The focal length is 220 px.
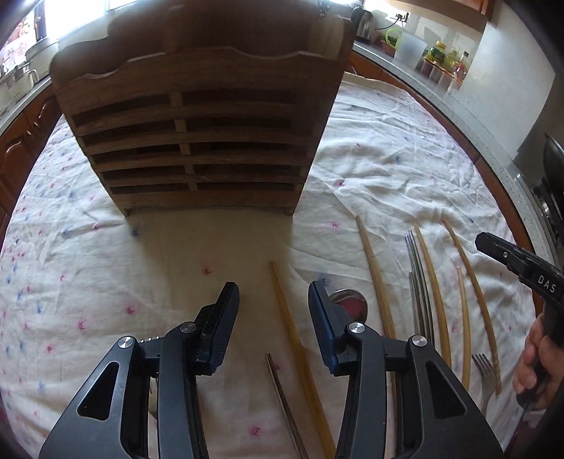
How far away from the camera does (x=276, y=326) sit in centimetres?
12.3

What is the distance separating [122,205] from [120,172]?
3.5cm

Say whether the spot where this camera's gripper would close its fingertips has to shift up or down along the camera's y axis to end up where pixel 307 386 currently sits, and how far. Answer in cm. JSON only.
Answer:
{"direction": "down", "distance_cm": 5.7}

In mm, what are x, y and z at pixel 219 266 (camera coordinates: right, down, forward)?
(-34, 23, 138)

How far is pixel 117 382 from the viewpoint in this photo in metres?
0.045

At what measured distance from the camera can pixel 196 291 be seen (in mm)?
127

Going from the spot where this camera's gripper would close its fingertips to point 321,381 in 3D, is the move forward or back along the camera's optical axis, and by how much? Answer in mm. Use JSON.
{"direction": "back", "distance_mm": 23}

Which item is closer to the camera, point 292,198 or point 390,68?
point 292,198

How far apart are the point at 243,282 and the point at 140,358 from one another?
0.080 m

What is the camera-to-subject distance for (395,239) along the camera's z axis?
16.7cm

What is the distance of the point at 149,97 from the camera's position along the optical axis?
0.076 metres

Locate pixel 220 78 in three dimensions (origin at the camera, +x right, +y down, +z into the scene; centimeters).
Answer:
(-2.2, -6.5, 7.4)

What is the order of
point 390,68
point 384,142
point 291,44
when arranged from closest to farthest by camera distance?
point 291,44 → point 384,142 → point 390,68

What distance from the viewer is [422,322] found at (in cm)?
13.0

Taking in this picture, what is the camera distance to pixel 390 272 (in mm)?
150

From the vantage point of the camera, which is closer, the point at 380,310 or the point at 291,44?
the point at 291,44

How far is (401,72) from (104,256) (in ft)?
2.669

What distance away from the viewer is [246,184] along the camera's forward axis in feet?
0.458

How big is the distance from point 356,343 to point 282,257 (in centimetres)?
8.4

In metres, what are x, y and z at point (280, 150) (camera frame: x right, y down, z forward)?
(0.005, -0.045, 0.116)

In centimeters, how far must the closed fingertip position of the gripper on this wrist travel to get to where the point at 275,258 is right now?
2.2

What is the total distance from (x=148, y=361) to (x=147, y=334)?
0.053m

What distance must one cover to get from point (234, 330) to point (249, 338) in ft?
0.033

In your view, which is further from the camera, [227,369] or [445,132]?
[445,132]

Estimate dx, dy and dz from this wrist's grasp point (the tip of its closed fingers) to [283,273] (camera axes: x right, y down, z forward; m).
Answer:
(0.008, -0.007, 0.010)

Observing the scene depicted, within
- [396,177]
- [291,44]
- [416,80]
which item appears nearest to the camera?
[291,44]

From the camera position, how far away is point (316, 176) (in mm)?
192
